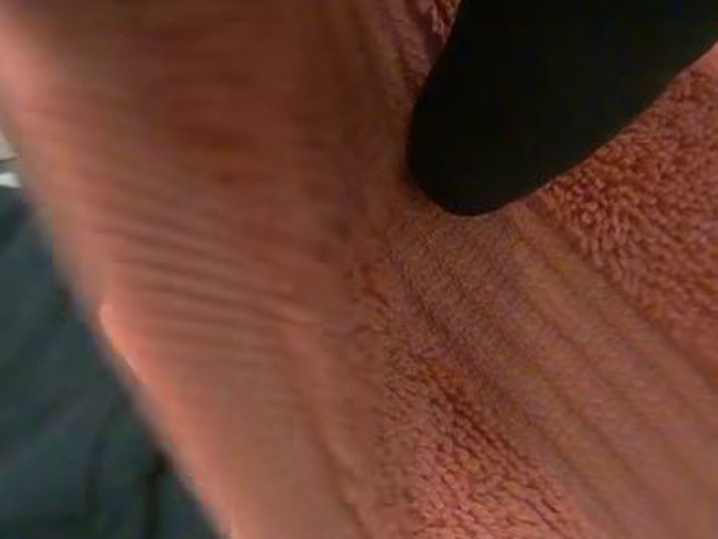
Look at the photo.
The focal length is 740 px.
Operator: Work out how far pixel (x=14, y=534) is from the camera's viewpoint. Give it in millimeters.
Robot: 246 millimeters.
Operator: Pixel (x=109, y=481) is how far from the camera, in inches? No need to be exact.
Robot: 10 inches.
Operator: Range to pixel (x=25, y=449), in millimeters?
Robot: 265 millimeters.
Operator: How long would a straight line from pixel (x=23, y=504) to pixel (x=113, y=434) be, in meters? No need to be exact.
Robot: 0.04 meters.
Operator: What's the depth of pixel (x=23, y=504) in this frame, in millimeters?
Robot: 251 millimeters.
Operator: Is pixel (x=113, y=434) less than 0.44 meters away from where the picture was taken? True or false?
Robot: True.
